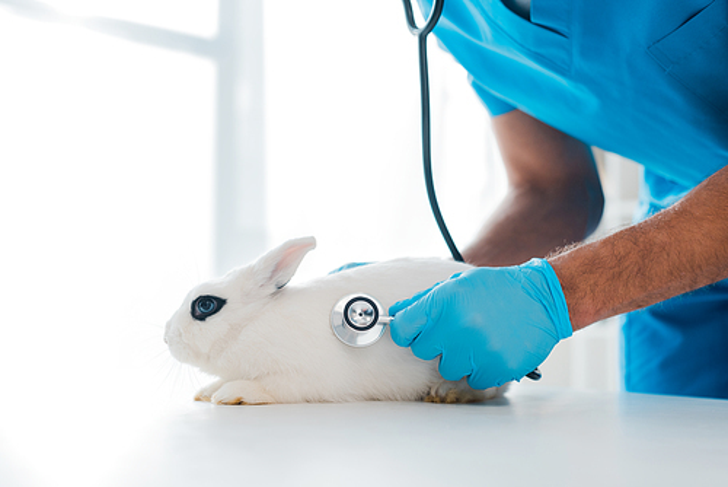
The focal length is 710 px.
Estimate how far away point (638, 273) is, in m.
0.561
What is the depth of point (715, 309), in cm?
79.4
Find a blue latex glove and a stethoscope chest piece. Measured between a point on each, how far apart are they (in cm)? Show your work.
Blue latex glove: pixel (487, 322), depth ≈ 55.3 cm
Stethoscope chest piece: pixel (358, 320), depth ≈ 56.0 cm
Gap across the image ≈ 10.0 cm
Depth gap = 56.0 − 55.3 = 0.7 cm
Total distance = √(gap across the image² + depth gap²) = √(10.0² + 0.7²) = 10.0 cm
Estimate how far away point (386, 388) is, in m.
0.596
